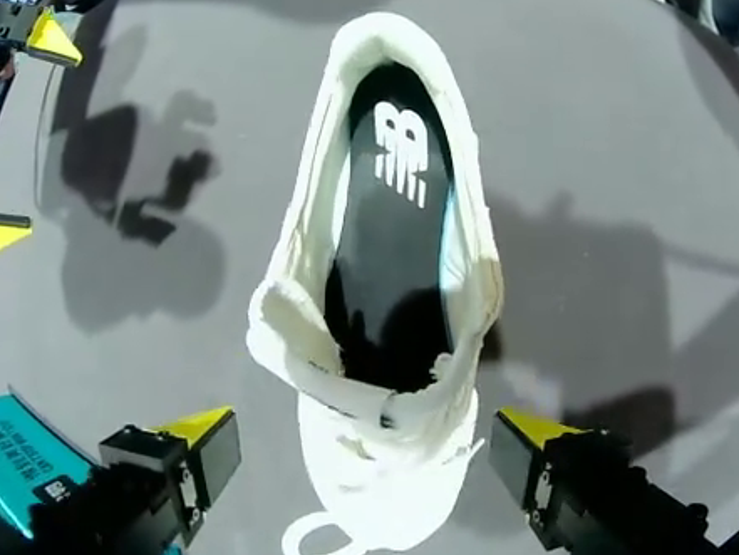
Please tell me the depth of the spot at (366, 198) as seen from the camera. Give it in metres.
0.20m
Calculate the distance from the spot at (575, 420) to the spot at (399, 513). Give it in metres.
0.14m
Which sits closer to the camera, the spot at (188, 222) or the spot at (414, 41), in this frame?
The spot at (414, 41)
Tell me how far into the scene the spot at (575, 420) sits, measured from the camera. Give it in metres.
0.21m
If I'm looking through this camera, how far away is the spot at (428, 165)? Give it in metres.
0.18m
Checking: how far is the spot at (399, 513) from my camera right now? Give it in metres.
0.16m
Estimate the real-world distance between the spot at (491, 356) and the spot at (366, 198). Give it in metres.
0.13m
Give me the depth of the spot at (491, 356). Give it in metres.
0.22m
